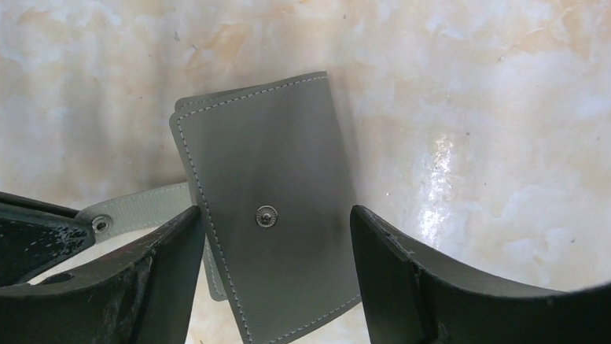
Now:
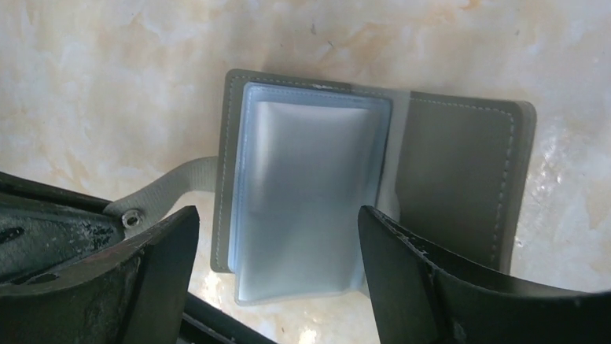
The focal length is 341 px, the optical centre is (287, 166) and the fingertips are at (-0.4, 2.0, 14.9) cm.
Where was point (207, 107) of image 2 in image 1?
[84, 129]
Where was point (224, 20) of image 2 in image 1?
[88, 39]
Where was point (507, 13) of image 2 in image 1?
[333, 2]
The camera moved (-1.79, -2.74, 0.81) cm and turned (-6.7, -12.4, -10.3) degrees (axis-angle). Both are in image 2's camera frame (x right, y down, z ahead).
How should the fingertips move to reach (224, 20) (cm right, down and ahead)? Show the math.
In image 1: (88, 39)
Lens distortion: small
Corrected for the turn = (88, 39) rotated by (6.7, 12.4, 10.3) degrees = (196, -21)
Parallax in y = -21 - 20 = -41 px
Pixels from centre = -21 - 166 = -187 px
Depth = (focal length × move down - pixels from centre × move ahead) / parallax = (341 × (-2.74) - (-187) × 0.81) / (-41) = (-934.34 - (-151.47)) / (-41) = -782.87 / (-41) = 19.1 cm
Right of the camera = (x - centre x) × depth / focal length = (224 - 287) × 19.1 / 341 = -3.5 cm
Down from the camera = (y - centre y) × depth / focal length = (20 - 166) × 19.1 / 341 = -8.2 cm
Offset = (right, down, depth) - fingertips = (-3.5, -8.2, 19.1) - (-0.4, 2.0, 14.9) = (-3.1, -10.2, 4.2) cm
Between the fingers? no
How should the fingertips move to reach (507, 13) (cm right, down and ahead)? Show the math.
In image 1: (333, 2)
Lens distortion: small
Corrected for the turn = (333, 2) rotated by (6.7, 12.4, 10.3) degrees = (455, -44)
Parallax in y = -44 - 13 = -57 px
Pixels from centre = -44 - 166 = -210 px
Depth = (focal length × move down - pixels from centre × move ahead) / parallax = (341 × (-2.74) - (-210) × 0.81) / (-57) = (-934.34 - (-170.1)) / (-57) = -764.24 / (-57) = 13.4 cm
Right of the camera ≈ 8.8 cm
Down from the camera ≈ -6.1 cm
Offset = (right, down, depth) - fingertips = (8.8, -6.1, 13.4) - (-0.4, 2.0, 14.9) = (9.2, -8.1, -1.5) cm
Between the fingers? no
